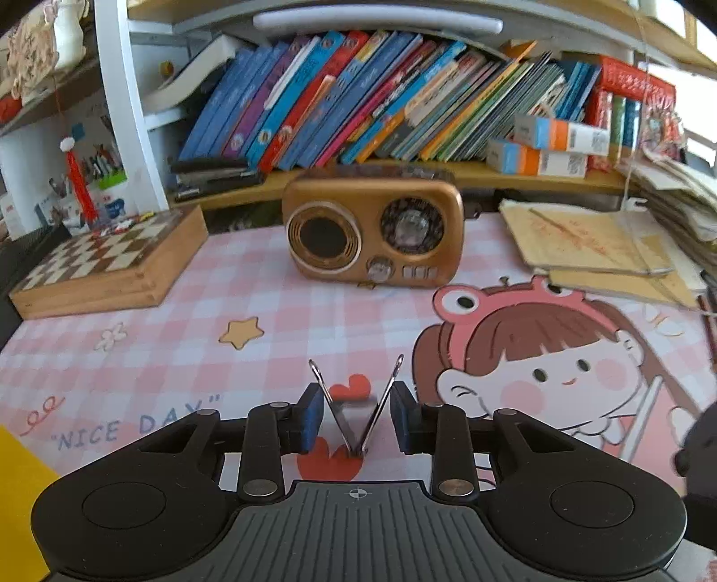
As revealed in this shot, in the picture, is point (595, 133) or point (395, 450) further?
point (595, 133)

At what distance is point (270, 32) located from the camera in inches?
11.37

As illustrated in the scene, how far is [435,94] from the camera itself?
358 millimetres

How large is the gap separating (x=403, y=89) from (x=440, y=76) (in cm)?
5.3

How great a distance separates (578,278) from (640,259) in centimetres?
10.6

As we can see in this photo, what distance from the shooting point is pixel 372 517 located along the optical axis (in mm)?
52

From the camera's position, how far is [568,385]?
0.17 meters

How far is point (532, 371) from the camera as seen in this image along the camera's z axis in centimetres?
18.7

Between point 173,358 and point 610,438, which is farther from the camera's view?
point 173,358

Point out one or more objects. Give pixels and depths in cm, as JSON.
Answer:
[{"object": "chessboard", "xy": [107, 259], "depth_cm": 26.4}, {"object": "binder clip", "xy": [356, 403], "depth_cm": 18.3}, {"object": "gold radio", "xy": [374, 230], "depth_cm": 23.2}]

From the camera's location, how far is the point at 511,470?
0.07 m

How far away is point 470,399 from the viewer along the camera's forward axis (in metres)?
0.18

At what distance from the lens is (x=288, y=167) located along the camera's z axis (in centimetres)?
41.4

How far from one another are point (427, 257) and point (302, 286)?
10.4cm

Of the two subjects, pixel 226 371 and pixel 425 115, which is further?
pixel 425 115

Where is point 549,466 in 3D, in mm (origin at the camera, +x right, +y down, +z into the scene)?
(42, 35, 60)

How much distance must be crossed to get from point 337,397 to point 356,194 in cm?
13.4

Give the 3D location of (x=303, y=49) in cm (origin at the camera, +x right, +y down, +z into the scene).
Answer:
(-6.9, -31.6, 31.4)
